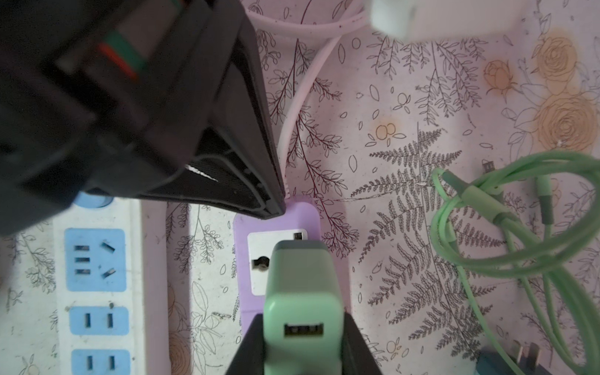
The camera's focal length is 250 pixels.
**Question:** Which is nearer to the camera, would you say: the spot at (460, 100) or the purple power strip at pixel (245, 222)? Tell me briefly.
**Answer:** The closer one is the purple power strip at pixel (245, 222).

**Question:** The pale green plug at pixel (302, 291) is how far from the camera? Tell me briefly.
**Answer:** Roughly 3.1 inches.

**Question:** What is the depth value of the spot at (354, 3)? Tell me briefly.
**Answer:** The depth is 6.2 inches.

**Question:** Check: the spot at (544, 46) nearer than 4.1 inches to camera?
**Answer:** No.

